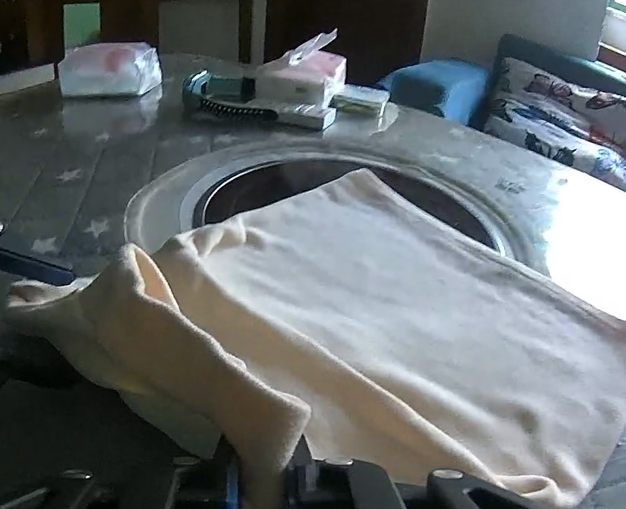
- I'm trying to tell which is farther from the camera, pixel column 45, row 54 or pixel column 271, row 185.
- pixel column 45, row 54
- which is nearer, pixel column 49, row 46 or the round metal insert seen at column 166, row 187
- the round metal insert seen at column 166, row 187
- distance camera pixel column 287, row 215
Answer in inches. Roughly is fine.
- approx. 15 inches
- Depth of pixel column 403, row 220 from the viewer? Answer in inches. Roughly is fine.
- approx. 15 inches
